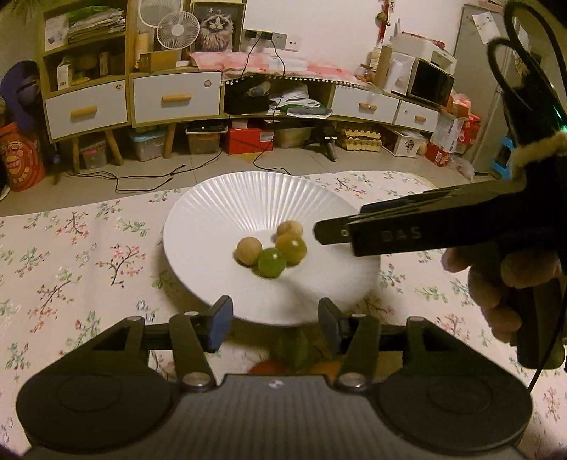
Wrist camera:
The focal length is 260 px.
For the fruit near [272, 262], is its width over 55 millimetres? No
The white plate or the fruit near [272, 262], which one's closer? The fruit, it seems.
